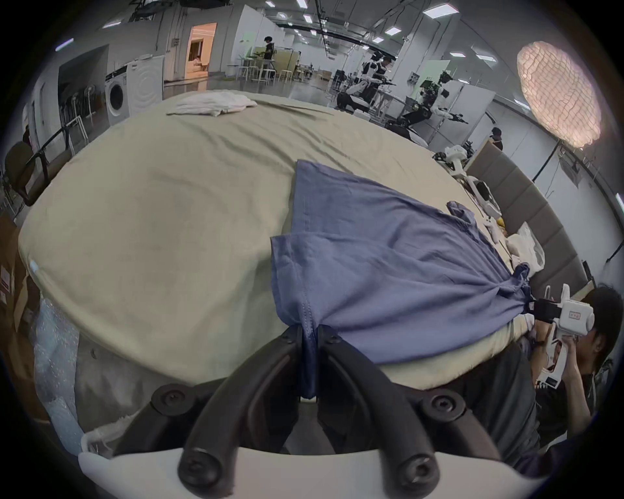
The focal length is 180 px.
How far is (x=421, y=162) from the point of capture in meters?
0.660

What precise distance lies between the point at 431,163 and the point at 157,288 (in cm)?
109.0

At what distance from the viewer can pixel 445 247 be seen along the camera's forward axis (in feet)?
0.894

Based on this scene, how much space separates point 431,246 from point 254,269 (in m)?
0.268

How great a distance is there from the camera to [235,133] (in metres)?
0.356

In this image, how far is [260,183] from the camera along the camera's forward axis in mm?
270

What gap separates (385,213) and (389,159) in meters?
0.360

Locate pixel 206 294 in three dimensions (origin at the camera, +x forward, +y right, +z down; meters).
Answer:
(0.159, -0.104, 0.044)

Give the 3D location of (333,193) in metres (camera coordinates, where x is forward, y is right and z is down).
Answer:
(0.269, 0.032, -0.087)

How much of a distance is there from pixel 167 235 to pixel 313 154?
0.325 m

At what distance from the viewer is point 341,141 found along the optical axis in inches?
18.62

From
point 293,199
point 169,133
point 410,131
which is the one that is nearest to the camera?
point 293,199

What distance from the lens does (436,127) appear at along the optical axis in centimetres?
252.7

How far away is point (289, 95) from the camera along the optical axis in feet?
9.908

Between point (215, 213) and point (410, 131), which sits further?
point (410, 131)

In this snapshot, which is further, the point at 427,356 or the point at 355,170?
the point at 355,170

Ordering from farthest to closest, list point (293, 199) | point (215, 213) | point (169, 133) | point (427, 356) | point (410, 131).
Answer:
point (410, 131) → point (169, 133) → point (293, 199) → point (215, 213) → point (427, 356)

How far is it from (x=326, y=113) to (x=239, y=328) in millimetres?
870

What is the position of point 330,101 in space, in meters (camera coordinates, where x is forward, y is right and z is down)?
(3.474, 0.437, -3.568)

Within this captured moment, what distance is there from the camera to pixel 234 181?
25.7cm

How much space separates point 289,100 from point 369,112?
3589 mm

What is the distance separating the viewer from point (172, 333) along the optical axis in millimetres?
126

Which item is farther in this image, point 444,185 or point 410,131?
point 410,131
